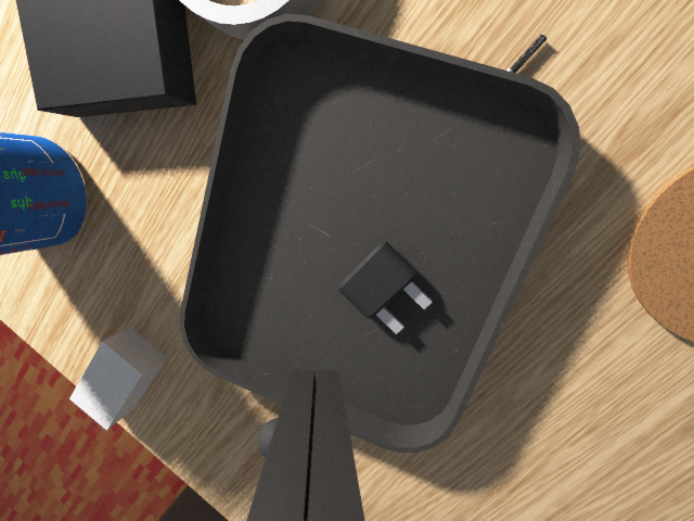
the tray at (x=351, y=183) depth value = 0.217 meters
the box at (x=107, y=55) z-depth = 0.206 meters
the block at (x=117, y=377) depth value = 0.254 meters
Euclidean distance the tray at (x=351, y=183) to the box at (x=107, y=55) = 0.148 meters
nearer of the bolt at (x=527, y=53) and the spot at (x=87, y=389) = The bolt at (x=527, y=53)
